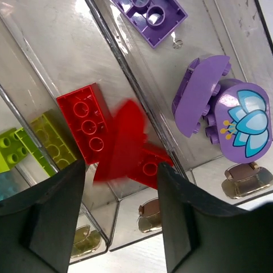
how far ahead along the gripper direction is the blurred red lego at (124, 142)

The forward distance from the fingertips along the gripper's axis to the blurred red lego at (124, 142) is 1.2 inches.

